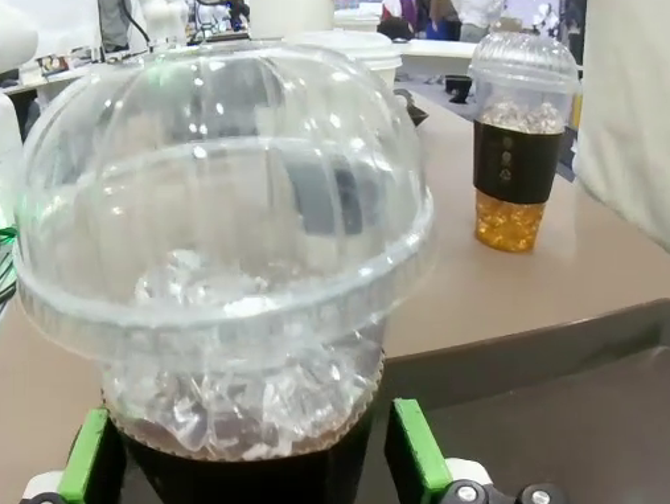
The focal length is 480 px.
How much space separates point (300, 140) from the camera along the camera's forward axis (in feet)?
0.25

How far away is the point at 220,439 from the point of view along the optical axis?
0.257 ft

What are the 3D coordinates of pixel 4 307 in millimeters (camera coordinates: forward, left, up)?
(549, 457, -74)

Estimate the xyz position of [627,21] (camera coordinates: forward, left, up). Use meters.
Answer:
(0.429, -0.336, 0.262)

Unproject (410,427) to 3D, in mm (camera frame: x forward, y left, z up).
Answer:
(112, -19, -43)

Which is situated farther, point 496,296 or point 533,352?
point 496,296

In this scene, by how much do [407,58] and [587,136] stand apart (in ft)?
4.91

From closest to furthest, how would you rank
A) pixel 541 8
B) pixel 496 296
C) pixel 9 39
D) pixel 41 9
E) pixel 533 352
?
1. pixel 533 352
2. pixel 496 296
3. pixel 9 39
4. pixel 41 9
5. pixel 541 8

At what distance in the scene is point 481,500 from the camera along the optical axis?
84mm

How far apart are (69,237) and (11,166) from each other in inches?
32.66

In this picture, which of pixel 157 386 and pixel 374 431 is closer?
pixel 157 386

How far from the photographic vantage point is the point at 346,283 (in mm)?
75

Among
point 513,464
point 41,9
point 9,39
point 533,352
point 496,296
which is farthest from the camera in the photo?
point 41,9

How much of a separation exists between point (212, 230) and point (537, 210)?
0.35 metres

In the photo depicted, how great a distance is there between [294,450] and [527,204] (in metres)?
0.33

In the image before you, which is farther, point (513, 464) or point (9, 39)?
point (9, 39)

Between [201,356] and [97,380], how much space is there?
23.1cm

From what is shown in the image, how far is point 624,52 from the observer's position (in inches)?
17.66

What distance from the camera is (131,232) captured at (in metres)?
0.07

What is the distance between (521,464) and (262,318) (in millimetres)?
194

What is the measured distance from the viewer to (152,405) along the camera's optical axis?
0.255 feet

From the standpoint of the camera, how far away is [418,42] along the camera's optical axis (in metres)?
2.18

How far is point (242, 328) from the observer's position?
6.9 centimetres
